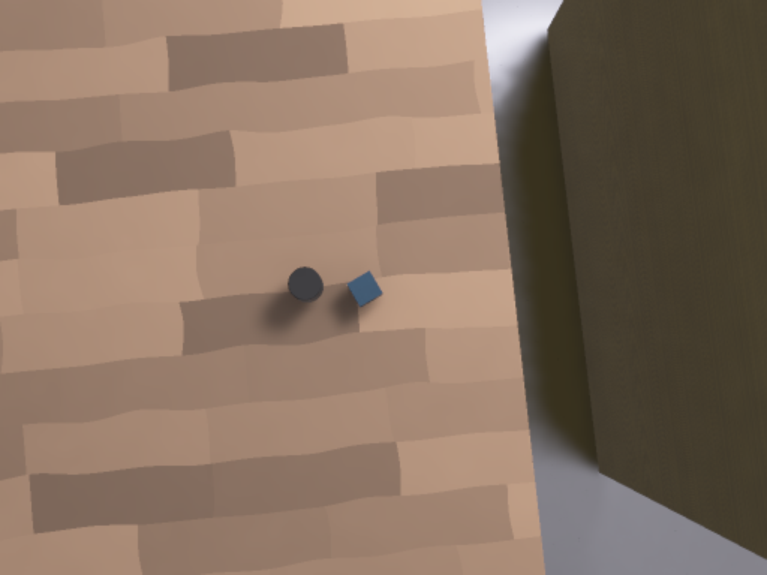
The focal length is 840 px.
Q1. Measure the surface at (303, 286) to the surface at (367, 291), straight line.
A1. 6.4 centimeters

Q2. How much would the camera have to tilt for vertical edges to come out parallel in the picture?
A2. 85 deg

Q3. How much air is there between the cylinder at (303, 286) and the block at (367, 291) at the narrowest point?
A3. 2.4 centimeters

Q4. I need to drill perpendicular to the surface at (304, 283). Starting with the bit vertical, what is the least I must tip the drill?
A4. 0 deg

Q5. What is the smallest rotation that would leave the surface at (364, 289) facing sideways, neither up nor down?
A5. 90 deg

